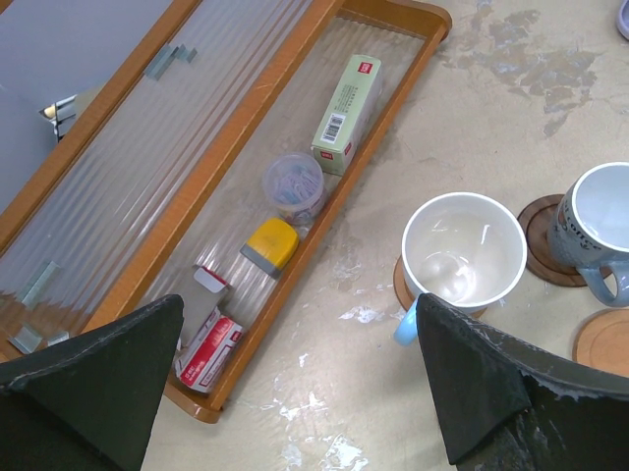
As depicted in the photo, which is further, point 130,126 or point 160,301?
point 130,126

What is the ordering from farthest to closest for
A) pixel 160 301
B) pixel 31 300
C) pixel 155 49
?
1. pixel 155 49
2. pixel 31 300
3. pixel 160 301

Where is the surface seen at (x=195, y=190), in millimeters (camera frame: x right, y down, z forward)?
(-85, -33, 262)

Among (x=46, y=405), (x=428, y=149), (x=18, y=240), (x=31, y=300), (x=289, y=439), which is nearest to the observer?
(x=46, y=405)

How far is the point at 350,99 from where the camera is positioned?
382mm

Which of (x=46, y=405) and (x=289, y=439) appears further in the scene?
(x=289, y=439)

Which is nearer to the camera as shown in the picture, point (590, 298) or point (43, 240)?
point (43, 240)

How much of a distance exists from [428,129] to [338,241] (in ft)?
0.530

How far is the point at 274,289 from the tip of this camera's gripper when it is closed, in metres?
0.229

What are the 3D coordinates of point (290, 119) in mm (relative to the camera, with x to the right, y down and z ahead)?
(-35, -145, 462)

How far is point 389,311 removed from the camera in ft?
1.195

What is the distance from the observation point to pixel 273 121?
0.466 m

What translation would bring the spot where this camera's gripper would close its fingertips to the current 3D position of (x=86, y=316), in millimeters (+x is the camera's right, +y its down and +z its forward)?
(-147, 27, 105)

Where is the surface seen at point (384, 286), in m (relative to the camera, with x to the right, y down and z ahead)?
(0.064, 0.046, 0.373)

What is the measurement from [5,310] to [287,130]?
0.321 meters

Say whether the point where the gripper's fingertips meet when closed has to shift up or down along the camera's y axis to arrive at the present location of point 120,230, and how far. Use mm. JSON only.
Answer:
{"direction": "up", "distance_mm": 31}

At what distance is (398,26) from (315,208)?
262mm

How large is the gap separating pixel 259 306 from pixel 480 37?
40.0 centimetres

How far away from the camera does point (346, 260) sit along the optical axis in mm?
390

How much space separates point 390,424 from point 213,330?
17.8 cm

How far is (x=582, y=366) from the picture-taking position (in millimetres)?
80

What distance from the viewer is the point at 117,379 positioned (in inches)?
3.91

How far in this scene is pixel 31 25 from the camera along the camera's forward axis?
1.539 feet

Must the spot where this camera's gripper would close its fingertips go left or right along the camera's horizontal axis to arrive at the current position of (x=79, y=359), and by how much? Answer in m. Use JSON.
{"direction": "left", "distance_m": 0.045}

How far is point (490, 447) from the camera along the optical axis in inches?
3.43

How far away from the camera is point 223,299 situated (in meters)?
0.398

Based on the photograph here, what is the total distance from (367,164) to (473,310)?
0.216 m
